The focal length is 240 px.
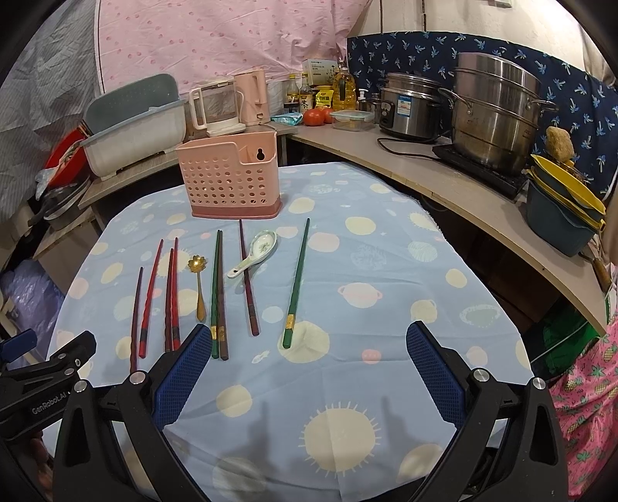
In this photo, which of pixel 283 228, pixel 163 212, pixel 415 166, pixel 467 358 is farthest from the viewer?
pixel 415 166

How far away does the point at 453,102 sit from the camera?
47.7cm

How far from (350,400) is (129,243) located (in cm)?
47.3

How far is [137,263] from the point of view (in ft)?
1.099

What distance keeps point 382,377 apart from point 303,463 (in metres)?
0.109

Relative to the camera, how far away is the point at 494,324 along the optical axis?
23.5cm

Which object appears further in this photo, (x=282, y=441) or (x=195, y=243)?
(x=195, y=243)

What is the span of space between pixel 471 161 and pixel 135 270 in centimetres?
79.9

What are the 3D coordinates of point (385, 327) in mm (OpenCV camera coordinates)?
(82, 74, 248)

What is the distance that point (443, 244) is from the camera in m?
0.356

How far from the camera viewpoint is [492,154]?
441mm

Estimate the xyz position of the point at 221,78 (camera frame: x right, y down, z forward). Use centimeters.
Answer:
(-40.0, -81.6, 79.1)

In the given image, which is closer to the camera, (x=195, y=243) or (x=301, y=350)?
(x=301, y=350)

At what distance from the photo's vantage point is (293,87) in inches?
39.95

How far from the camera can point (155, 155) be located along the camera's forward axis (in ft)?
2.205

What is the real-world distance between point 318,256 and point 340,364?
0.162 m

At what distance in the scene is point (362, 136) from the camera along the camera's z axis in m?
0.763

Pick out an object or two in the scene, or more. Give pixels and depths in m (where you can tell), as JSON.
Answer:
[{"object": "steel pots", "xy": [494, 116]}, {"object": "tablecloth", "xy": [348, 371], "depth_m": 0.212}]
